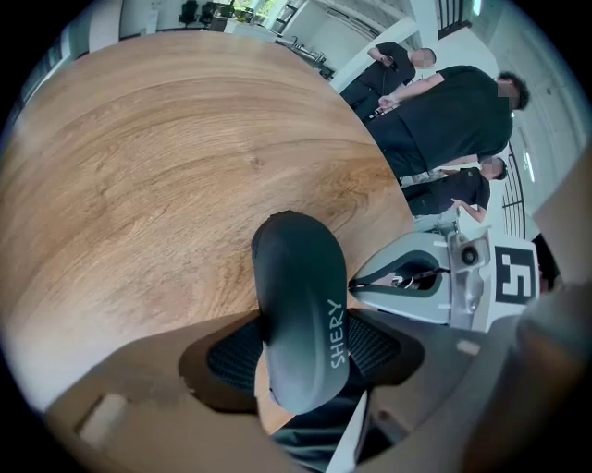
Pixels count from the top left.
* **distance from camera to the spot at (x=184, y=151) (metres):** 0.100
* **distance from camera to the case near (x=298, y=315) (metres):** 0.070
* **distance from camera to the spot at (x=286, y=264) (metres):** 0.075
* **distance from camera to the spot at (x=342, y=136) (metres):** 0.252
